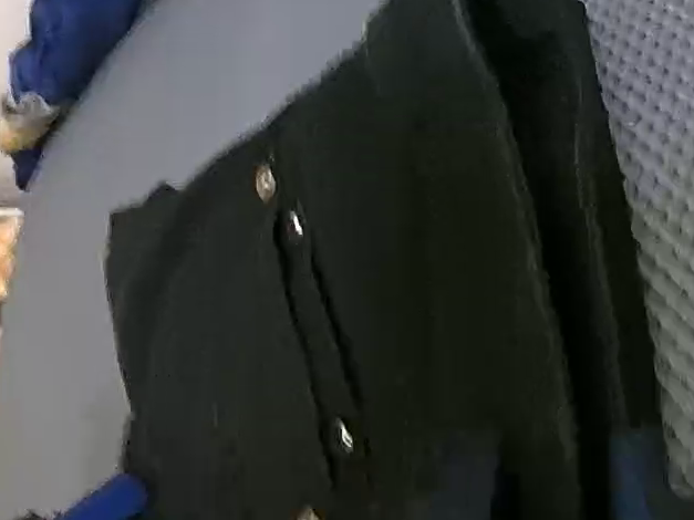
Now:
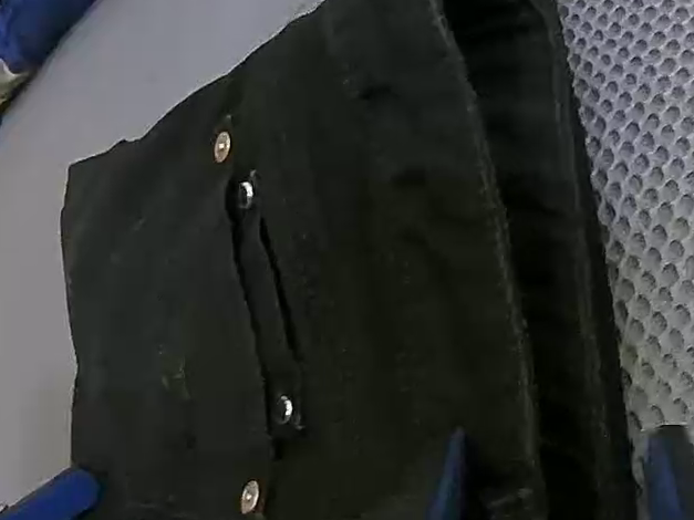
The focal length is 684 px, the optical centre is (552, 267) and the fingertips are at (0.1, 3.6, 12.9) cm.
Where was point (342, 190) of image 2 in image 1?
[386, 220]
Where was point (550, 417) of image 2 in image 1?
[586, 425]
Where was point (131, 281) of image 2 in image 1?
[181, 320]
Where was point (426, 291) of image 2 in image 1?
[471, 311]
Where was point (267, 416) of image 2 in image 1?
[321, 439]
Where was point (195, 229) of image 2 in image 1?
[244, 266]
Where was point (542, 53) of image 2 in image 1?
[572, 94]
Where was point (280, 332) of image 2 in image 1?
[333, 359]
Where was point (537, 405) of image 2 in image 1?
[574, 415]
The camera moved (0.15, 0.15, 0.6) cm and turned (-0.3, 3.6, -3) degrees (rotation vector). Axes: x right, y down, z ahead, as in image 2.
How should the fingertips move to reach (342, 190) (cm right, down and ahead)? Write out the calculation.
Same point in image 1: (386, 220)
Lens distortion: too large to triangulate
Estimated depth ≈ 16.2 cm
Right of the camera ≈ -5.2 cm
Down from the camera ≈ -1.9 cm
Offset = (right, down, depth) − fingertips = (-5.2, -1.9, 16.2) − (0.1, 3.6, 12.9) = (-5.3, -5.5, 3.3) cm
Is that point where the fingertips would close? no
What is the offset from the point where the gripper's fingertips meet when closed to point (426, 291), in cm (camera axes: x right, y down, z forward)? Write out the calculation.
Same point in image 1: (471, 311)
Lens distortion: too large to triangulate
Estimated depth ≈ 14.4 cm
Right of the camera = (x − centre x) × depth / focal length = (426 − 552) × 14.4 / 684 = -2.7 cm
Down from the camera = (y − centre y) × depth / focal length = (291 − 267) × 14.4 / 684 = 0.5 cm
Offset = (right, down, depth) − fingertips = (-2.7, 0.5, 14.4) − (0.1, 3.6, 12.9) = (-2.8, -3.1, 1.5) cm
Is that point where the fingertips would close? no
